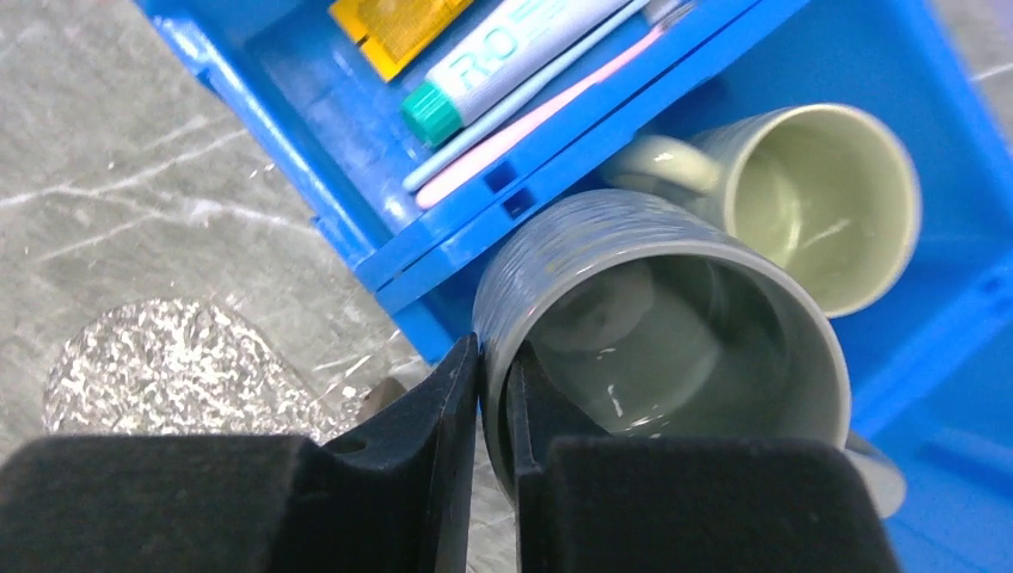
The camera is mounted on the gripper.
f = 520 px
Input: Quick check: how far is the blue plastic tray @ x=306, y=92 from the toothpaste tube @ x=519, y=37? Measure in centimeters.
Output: 11.1 centimeters
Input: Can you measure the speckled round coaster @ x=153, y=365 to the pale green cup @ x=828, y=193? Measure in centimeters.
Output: 35.9 centimeters
